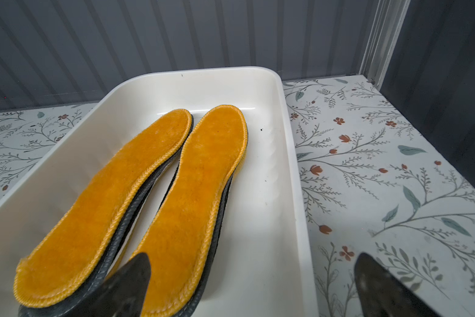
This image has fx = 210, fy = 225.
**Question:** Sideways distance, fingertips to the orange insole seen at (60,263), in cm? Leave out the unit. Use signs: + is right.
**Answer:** -15.6

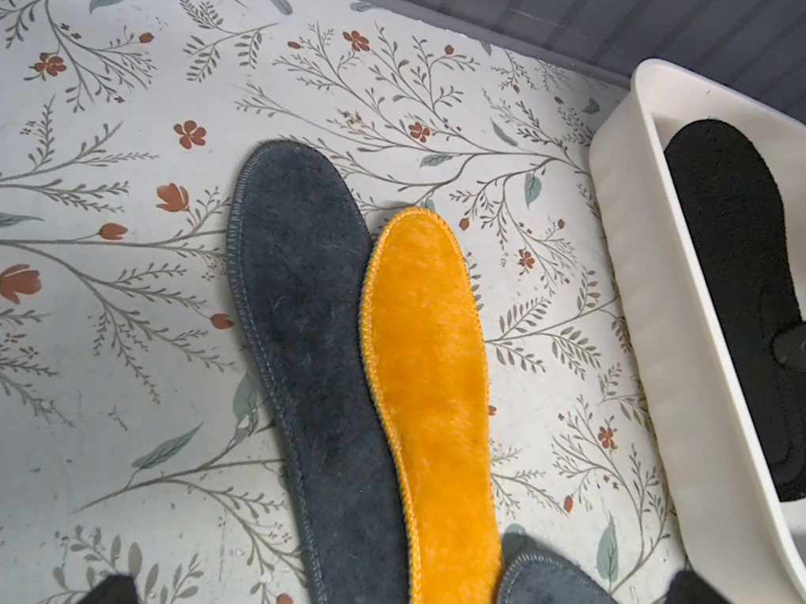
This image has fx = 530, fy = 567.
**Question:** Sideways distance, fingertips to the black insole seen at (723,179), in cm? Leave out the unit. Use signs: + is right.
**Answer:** 25.4

